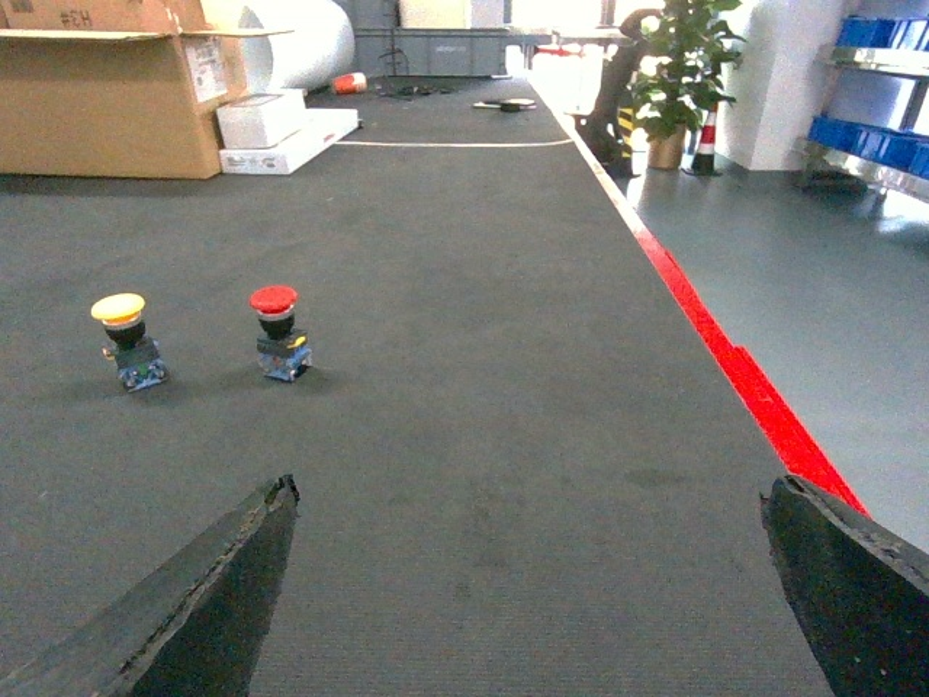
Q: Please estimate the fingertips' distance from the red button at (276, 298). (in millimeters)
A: 430 mm, roughly.
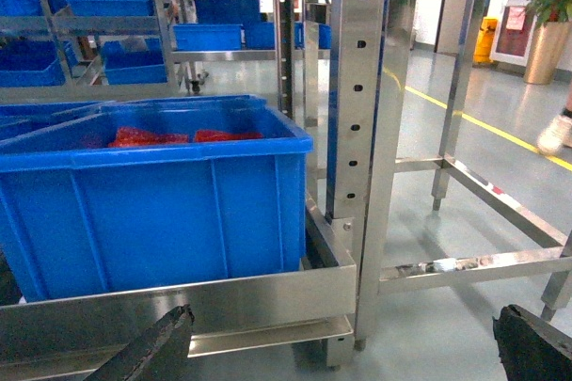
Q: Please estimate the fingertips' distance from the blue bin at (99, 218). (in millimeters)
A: 368 mm, roughly.
